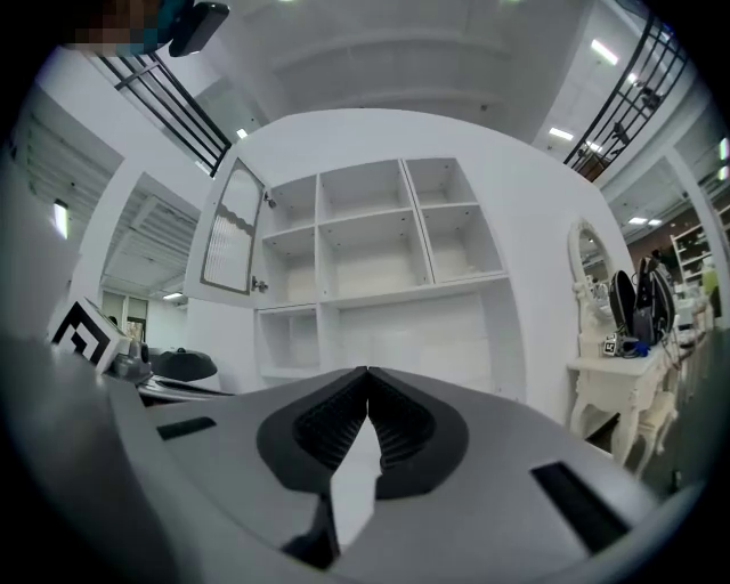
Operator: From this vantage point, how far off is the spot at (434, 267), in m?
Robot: 0.588m
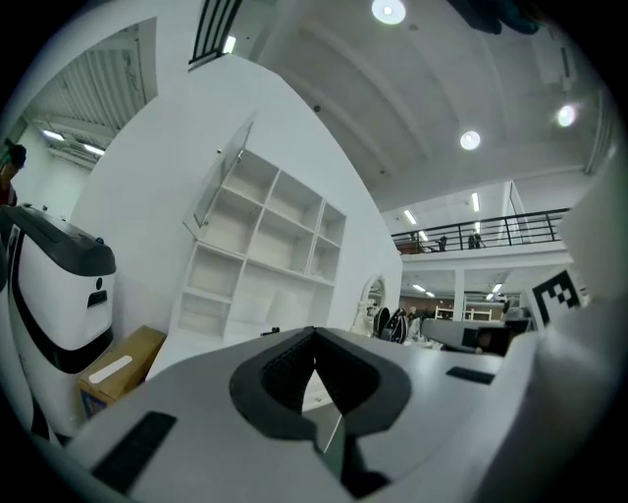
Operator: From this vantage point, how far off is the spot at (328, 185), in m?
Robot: 1.598m
